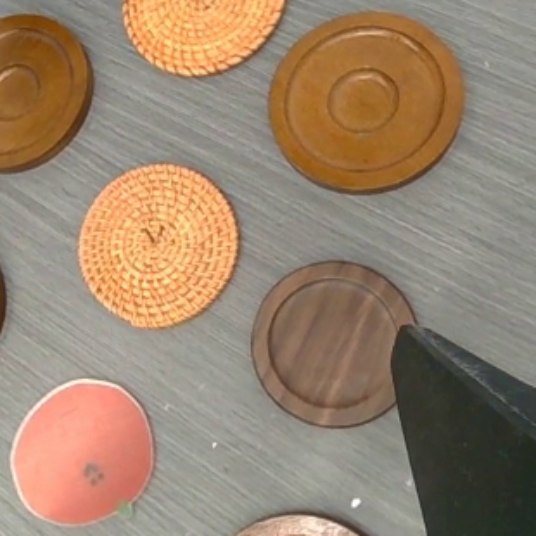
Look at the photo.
1. Looking at the gripper camera image, is the wooden coaster @ column 367, row 78 narrower than 18 centimeters?
(1) No
(2) Yes
(2)
2. Given that the wooden coaster @ column 367, row 78 won't move, must the red coaster @ column 82, row 457 go left or right to reach it?
(1) right
(2) left
(1)
3. Work out the camera-relative left/right, up/down and forward/back move that takes the woven coaster @ column 158, row 232 to the spot where the stray brown coaster @ column 336, row 312 is.
(1) left: 9.9 centimeters, then up: 4.4 centimeters, then back: 3.8 centimeters
(2) right: 9.9 centimeters, then down: 4.4 centimeters, then back: 3.8 centimeters
(3) right: 9.9 centimeters, then up: 4.4 centimeters, then back: 3.8 centimeters
(4) left: 9.9 centimeters, then down: 4.4 centimeters, then back: 3.8 centimeters
(2)
